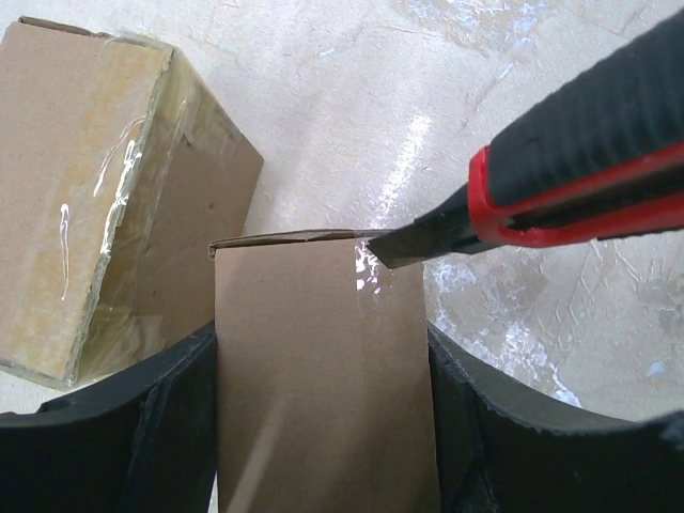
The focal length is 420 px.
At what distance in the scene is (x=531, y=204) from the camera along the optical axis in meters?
0.063

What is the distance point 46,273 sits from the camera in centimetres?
12.6

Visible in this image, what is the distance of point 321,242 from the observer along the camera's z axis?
4.57 inches

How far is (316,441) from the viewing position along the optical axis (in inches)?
4.28

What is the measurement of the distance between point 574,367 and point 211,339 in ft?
0.567

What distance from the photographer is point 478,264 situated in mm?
212

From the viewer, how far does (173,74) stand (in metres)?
0.134

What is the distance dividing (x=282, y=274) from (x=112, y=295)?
0.061 metres

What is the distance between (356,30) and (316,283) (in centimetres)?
18.3

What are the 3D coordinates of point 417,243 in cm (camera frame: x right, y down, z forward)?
(1.6, -0.4, 9.5)

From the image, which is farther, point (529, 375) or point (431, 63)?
point (431, 63)

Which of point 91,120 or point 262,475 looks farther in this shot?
point 91,120

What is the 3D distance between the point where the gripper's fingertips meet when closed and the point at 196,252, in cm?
7.6

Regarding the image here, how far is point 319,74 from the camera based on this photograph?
23.5cm

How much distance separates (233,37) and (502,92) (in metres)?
0.158

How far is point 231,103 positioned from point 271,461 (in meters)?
0.199

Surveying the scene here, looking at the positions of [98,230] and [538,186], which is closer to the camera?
[538,186]

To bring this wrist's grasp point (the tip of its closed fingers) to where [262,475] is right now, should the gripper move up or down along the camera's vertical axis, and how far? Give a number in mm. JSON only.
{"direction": "down", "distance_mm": 32}

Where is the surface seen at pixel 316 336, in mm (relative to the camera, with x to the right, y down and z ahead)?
(-9, 21, 113)

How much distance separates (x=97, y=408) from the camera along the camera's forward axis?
2.76 inches

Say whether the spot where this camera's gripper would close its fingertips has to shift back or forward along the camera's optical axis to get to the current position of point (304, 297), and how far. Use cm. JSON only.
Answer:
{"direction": "back", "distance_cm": 3.4}

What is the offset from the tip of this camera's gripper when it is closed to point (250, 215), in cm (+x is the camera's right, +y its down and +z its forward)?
(-4.6, -4.9, 8.1)

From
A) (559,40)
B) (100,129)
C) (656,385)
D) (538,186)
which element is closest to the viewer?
(538,186)

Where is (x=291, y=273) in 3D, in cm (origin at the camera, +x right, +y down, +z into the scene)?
(-1.6, 0.4, 11.6)

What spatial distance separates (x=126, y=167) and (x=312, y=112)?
0.126 metres

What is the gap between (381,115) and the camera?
22.8 cm

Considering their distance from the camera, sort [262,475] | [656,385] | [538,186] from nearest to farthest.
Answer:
[538,186]
[262,475]
[656,385]
